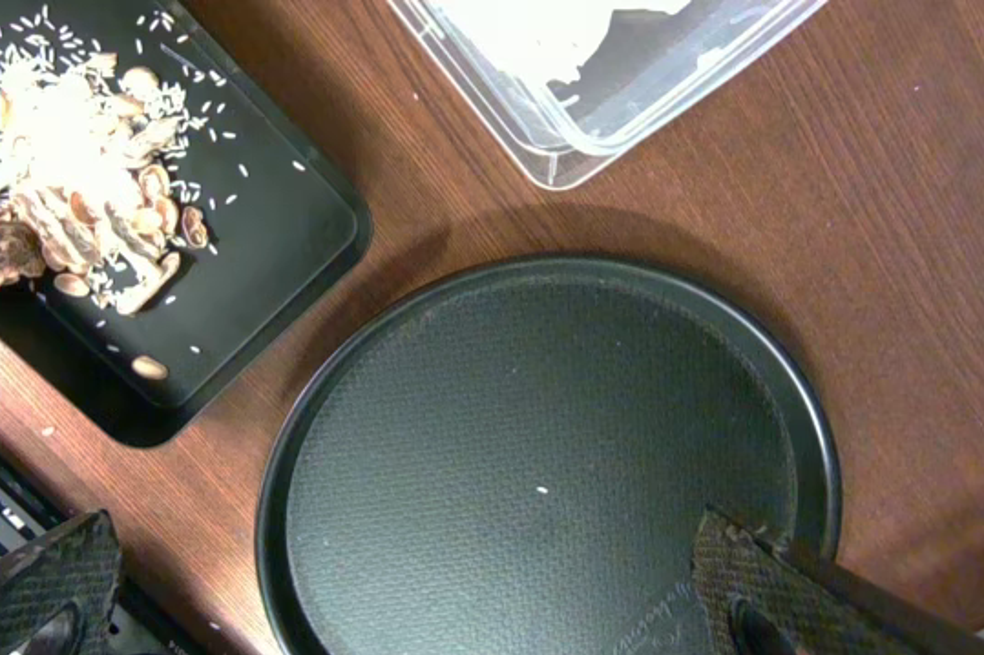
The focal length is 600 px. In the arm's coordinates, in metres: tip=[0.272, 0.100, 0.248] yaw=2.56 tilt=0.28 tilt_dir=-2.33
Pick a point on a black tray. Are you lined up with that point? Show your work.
Black tray: pixel (563, 402)
Where the gripper would land: (389, 309)
Offset right in the picture ≈ 0.108 m
Offset up in the picture ≈ -0.061 m
Picture right, in the arm's axes = (cos(yaw), sin(yaw)) = (cos(2.56), sin(2.56)) = (-0.836, 0.549)
Picture up, in the arm's axes = (-sin(yaw), cos(yaw)) = (-0.549, -0.836)
Move = offset right × picture right + offset up × picture up = 0.108 × (-0.836, 0.549) + (-0.061) × (-0.549, -0.836) = (-0.057, 0.110) m
Target = tip + move = (0.272, 0.100) + (-0.057, 0.110) = (0.215, 0.210) m
Length of the move = √((-0.057)² + 0.110²) = 0.124 m
Lined up (within 0.02 m)? 0.124 ≥ 0.02, so no
